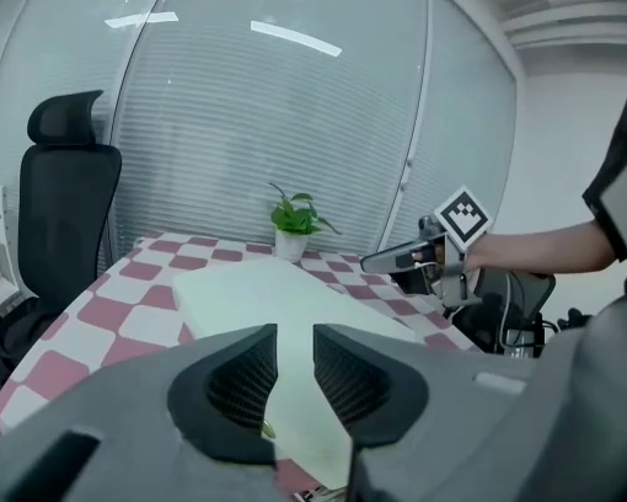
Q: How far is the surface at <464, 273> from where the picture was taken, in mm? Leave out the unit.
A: 220
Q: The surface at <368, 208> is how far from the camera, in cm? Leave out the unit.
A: 73.5
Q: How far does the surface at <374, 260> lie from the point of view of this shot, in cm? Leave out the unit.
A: 26.1
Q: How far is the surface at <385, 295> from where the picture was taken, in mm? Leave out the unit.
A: 507
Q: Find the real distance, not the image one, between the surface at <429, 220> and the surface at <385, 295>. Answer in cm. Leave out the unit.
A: 29.1
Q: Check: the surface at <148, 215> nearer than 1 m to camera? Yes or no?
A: Yes.
